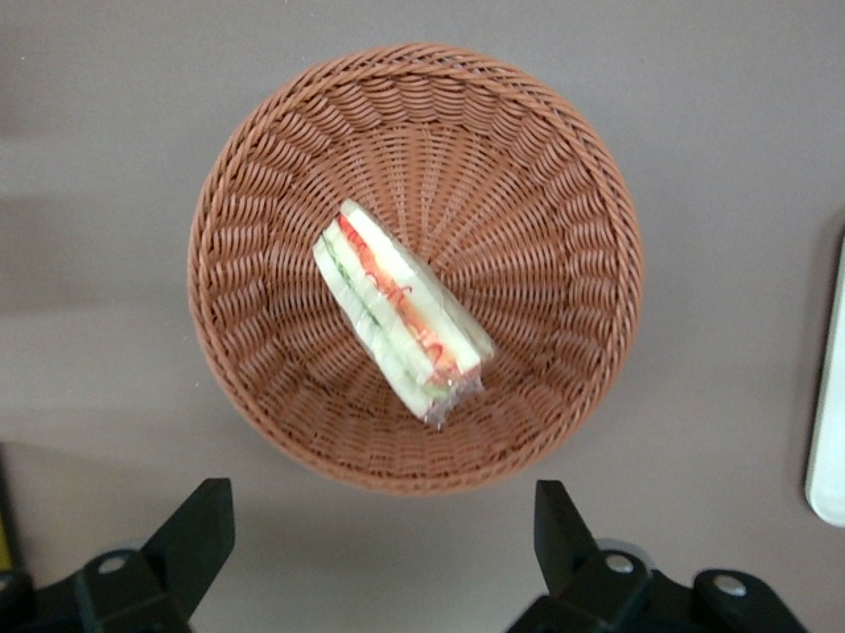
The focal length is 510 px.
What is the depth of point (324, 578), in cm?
44.8
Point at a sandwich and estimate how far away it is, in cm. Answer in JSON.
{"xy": [403, 310], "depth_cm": 28.7}
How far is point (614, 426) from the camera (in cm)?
41.1
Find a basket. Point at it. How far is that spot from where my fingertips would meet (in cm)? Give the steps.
Where the fingertips would meet: at (388, 487), depth ≈ 16.3 cm
Basket: at (264, 172), depth ≈ 33.1 cm
Forward = object depth − fingertip depth = 33.1 − 16.3 = 16.8 cm
Right of the fingertips ≈ -9.2 cm
Down from the fingertips ≈ -15.1 cm
Total distance = √(forward² + right² + down²) = √(16.8² + (-9.2)² + (-15.1)²) = 24.4 cm
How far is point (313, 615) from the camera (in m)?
0.458
